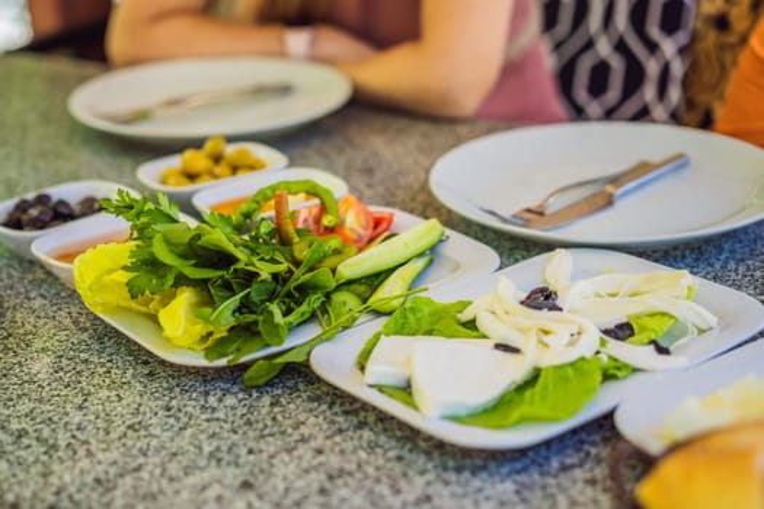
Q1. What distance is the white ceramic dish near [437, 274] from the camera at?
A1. 1.018 metres

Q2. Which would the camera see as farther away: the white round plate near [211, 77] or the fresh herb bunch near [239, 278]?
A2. The white round plate

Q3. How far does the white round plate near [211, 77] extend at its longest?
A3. 0.246 metres

